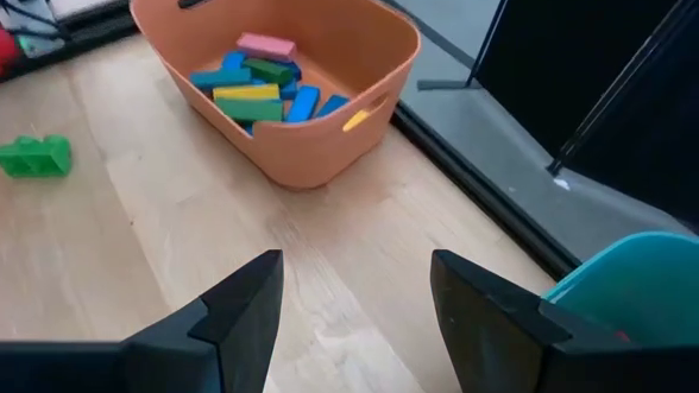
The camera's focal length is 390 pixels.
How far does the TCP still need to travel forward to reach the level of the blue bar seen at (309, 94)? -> 0.372 m
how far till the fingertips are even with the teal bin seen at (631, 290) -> 0.134 m
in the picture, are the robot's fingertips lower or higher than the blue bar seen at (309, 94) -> lower
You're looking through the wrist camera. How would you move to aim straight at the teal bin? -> 0.208 m right; 0.100 m down
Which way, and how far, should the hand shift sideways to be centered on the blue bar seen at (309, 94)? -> 0.027 m left
